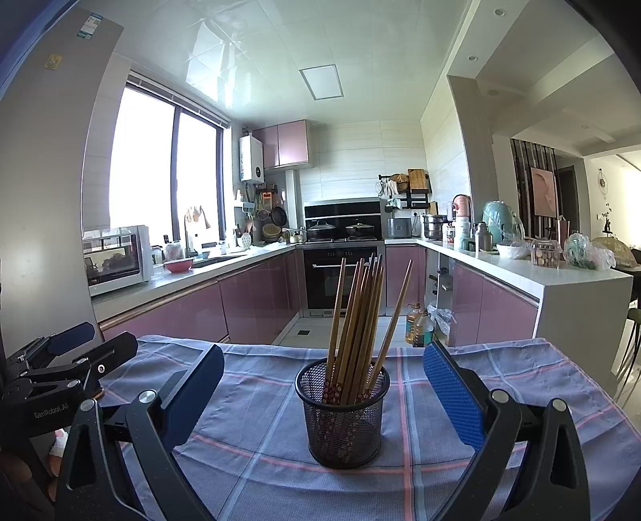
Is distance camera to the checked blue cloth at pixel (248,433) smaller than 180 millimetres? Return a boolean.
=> false
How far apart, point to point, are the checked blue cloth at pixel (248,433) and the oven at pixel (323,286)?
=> 230.1 centimetres
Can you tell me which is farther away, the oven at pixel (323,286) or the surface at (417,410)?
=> the oven at pixel (323,286)
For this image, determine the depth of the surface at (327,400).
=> 23.1 centimetres
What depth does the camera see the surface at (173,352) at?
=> 43.6 centimetres
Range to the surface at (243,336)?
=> 143.2 centimetres
